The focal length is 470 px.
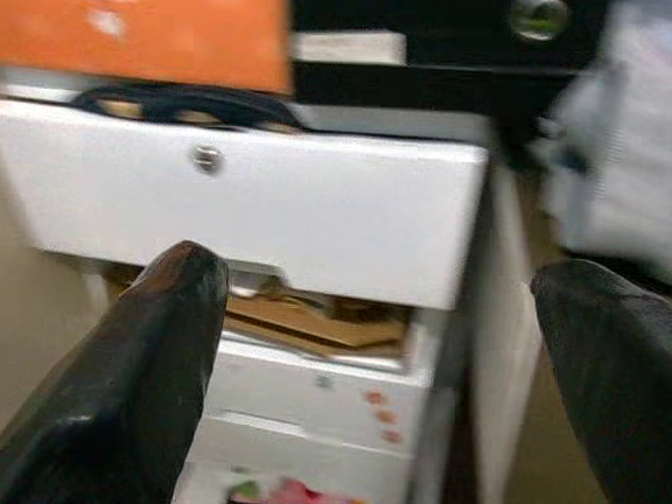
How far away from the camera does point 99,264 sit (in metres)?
0.560

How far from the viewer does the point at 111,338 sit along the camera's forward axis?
64 mm

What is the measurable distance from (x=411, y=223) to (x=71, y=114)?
0.300 meters

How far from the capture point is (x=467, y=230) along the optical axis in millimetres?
384

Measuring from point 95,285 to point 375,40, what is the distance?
458mm

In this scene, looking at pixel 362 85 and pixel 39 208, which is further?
pixel 39 208

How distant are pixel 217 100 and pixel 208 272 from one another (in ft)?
1.016

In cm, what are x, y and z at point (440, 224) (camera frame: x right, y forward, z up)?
(8.3, 37.7, 2.1)

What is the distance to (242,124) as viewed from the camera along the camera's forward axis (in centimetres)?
37.8

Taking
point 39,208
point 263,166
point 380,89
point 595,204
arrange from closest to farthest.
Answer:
1. point 595,204
2. point 380,89
3. point 263,166
4. point 39,208

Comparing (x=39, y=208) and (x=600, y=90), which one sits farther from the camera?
(x=39, y=208)

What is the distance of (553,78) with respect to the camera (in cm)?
28.8

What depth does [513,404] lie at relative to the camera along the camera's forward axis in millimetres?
238

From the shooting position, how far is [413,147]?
1.142ft

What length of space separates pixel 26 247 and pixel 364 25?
1.369ft

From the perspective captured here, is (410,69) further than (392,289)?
No

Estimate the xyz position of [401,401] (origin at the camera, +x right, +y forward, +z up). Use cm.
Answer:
(7.9, 56.4, -18.0)

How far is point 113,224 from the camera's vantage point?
460 millimetres

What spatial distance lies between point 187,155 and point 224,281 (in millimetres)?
319

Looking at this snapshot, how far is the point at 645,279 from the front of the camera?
252 millimetres

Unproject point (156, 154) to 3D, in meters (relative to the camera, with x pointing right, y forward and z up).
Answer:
(-0.150, 0.399, 0.081)

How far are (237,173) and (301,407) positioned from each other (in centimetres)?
35.2

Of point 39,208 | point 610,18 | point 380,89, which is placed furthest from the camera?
point 39,208
